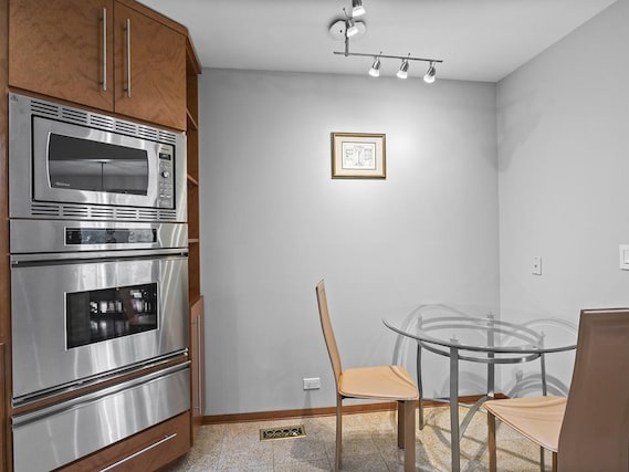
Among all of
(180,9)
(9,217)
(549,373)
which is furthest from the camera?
(549,373)

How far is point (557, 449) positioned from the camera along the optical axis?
4.84 feet

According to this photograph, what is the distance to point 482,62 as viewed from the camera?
2.73m

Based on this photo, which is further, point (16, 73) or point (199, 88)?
point (199, 88)

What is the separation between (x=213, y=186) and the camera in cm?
273

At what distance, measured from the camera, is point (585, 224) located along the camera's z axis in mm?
2274

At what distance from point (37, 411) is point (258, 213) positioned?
1.67 metres

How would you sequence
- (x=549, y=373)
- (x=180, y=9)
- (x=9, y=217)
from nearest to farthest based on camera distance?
(x=9, y=217) < (x=180, y=9) < (x=549, y=373)

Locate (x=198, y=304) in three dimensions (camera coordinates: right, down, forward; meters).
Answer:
(-0.74, 0.44, 2.42)

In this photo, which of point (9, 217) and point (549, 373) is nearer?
point (9, 217)

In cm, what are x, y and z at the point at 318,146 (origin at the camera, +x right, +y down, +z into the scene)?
(3, -67, 284)

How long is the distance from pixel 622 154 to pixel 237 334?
2.55 m

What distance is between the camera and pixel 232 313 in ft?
8.99

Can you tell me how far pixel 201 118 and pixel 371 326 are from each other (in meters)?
1.97

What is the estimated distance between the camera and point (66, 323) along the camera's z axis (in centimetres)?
167

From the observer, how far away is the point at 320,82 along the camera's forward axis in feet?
9.35

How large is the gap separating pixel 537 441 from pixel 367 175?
6.30 feet

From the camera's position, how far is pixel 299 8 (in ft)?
6.71

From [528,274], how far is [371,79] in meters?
1.85

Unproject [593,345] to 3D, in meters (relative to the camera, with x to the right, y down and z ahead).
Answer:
(0.99, 0.39, 1.37)

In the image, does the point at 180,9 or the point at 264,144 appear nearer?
the point at 180,9

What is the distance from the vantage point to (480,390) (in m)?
3.05

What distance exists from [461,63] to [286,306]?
2.15 meters
